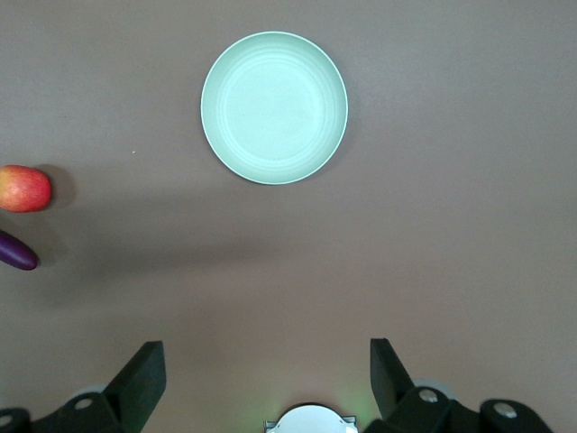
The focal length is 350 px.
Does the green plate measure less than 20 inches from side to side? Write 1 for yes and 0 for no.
1
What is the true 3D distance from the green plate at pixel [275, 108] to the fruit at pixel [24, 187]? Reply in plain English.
Somewhere around 15.8 inches.
